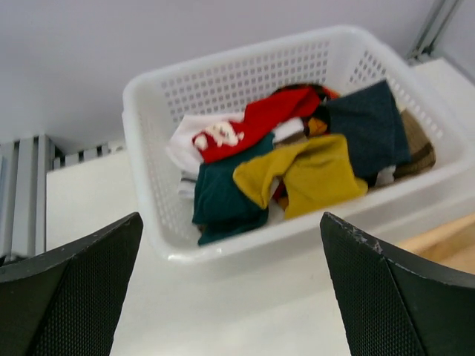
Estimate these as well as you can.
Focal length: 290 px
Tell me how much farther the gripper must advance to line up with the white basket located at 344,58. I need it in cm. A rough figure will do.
33cm
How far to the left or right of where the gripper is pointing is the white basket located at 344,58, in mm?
right by 163mm
